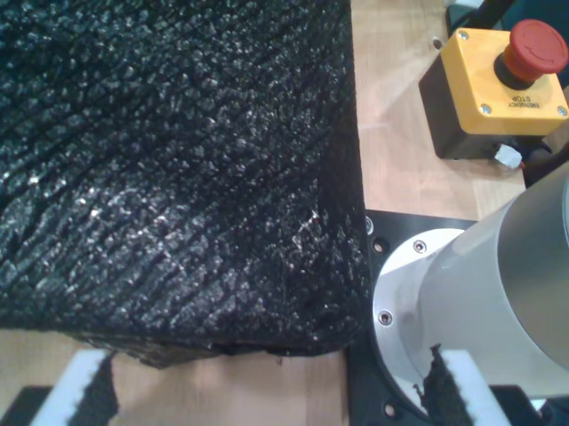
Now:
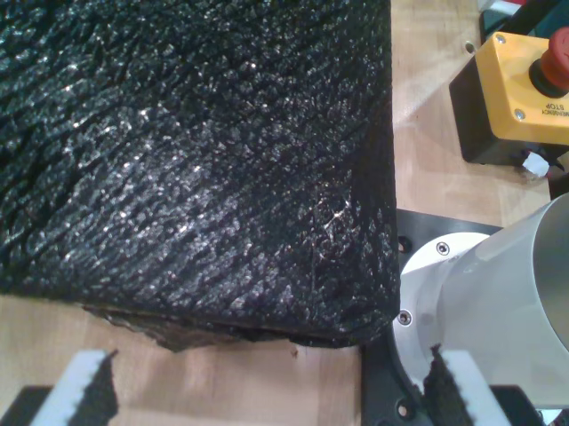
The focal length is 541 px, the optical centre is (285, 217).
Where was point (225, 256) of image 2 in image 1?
[195, 275]
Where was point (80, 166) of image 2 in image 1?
[46, 195]
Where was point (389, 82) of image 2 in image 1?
[353, 87]
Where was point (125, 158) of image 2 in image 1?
[90, 184]
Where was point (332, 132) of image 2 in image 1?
[297, 143]
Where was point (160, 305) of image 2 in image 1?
[133, 328]
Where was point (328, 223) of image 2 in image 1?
[296, 234]
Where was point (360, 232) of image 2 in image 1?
[329, 241]
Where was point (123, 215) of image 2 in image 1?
[91, 241]
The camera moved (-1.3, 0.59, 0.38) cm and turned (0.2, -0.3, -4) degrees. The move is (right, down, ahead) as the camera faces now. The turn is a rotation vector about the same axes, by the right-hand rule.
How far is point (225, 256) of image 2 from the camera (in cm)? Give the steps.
In image 1: (195, 275)
Lens distortion: small
Corrected for the turn = (195, 275) rotated by (-0.2, 0.3, 4) degrees = (194, 271)
Disparity in x = 194 − 225 = -31 px
Pixels from centre = 194 − 285 = -91 px
Depth = (focal length × move right − pixels from centre × move ahead) ÷ disparity = (541 × (-1.3) − (-91) × 0.38) ÷ (-31) = (-703.3 − (-34.58)) ÷ (-31) = -668.72 ÷ (-31) = 21.6 cm
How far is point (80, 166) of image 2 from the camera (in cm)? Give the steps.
In image 1: (46, 195)
Lens distortion: small
Corrected for the turn = (46, 195) rotated by (-0.2, 0.3, 4) degrees = (51, 180)
Disparity in x = 51 − 80 = -29 px
Pixels from centre = 51 − 285 = -234 px
Depth = (focal length × move right − pixels from centre × move ahead) ÷ disparity = (541 × (-1.3) − (-234) × 0.38) ÷ (-29) = (-703.3 − (-88.92)) ÷ (-29) = -614.38 ÷ (-29) = 21.2 cm
